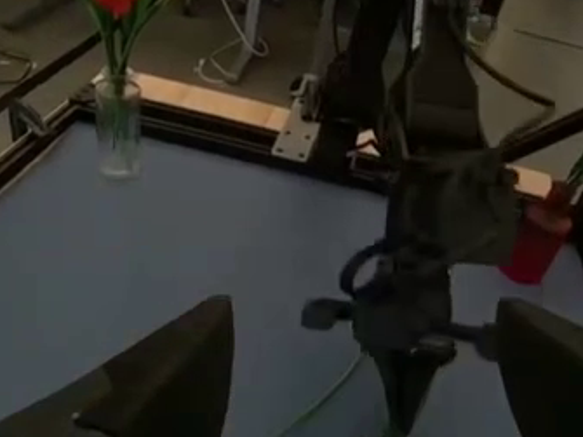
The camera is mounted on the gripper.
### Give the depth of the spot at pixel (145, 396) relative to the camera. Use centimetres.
6.8 centimetres

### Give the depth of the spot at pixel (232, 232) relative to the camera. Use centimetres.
66.7 centimetres

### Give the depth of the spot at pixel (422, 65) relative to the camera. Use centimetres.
44.0 centimetres

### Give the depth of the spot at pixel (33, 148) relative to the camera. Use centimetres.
71.9 centimetres

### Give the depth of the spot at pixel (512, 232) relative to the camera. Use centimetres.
37.1 centimetres

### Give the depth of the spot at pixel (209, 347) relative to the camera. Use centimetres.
8.8 centimetres

